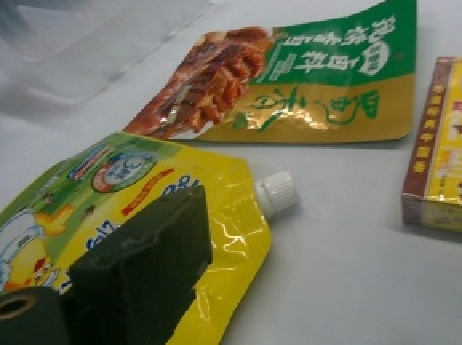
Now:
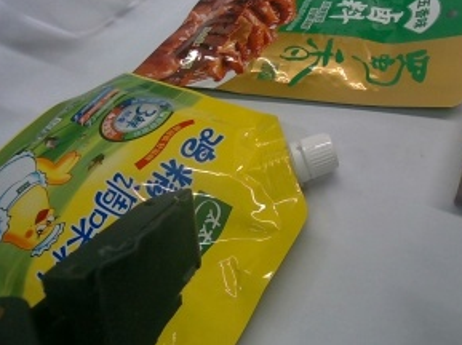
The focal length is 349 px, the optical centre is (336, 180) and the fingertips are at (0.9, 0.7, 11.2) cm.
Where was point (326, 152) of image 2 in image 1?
[287, 187]
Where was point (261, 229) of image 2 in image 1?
[232, 259]
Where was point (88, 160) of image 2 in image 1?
[81, 211]
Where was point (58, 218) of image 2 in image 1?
[54, 264]
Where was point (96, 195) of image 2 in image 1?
[87, 242]
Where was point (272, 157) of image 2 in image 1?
[240, 195]
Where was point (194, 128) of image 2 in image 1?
[174, 175]
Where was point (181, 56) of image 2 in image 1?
[165, 113]
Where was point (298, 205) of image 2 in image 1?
[263, 235]
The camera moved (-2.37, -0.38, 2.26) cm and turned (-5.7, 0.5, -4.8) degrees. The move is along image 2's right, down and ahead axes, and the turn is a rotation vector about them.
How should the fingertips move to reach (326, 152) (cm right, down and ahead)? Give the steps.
Match in image 1: (287, 187)
Lens distortion: small
Without the rotation = (287, 187) rotated by (5.7, -0.5, 4.8) degrees = (285, 148)
Shift in x = 285 - 326 = -41 px
Pixels from centre = 285 - 336 = -51 px
Depth = (focal length · move right - pixels from centre · move ahead) / shift = (349 · (-2.37) - (-51) · 2.26) / (-41) = (-827.13 - (-115.26)) / (-41) = -711.87 / (-41) = 17.4 cm
Right of the camera = (x - centre x) · depth / focal length = (326 - 336) · 17.4 / 349 = -0.5 cm
Down from the camera = (y - centre y) · depth / focal length = (152 - 180) · 17.4 / 349 = -1.4 cm
From the fingertips = (right, down, depth) - fingertips = (-0.5, -1.4, 17.4) - (0.9, 0.7, 11.2) = (-1.4, -2.1, 6.2) cm
Between the fingers? no
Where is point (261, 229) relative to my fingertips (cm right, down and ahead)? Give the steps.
Match in image 1: (232, 259)
Lens distortion: small
Without the rotation = (232, 259) rotated by (5.7, -0.5, 4.8) degrees = (226, 214)
Shift in x = 226 - 261 = -35 px
Pixels from centre = 226 - 336 = -110 px
Depth = (focal length · move right - pixels from centre · move ahead) / shift = (349 · (-2.37) - (-110) · 2.26) / (-35) = (-827.13 - (-248.6)) / (-35) = -578.53 / (-35) = 16.5 cm
Right of the camera = (x - centre x) · depth / focal length = (261 - 336) · 16.5 / 349 = -3.5 cm
Down from the camera = (y - centre y) · depth / focal length = (229 - 180) · 16.5 / 349 = 2.3 cm
From the fingertips = (right, down, depth) - fingertips = (-3.5, 2.3, 16.5) - (0.9, 0.7, 11.2) = (-4.4, 1.6, 5.3) cm
Between the fingers? no
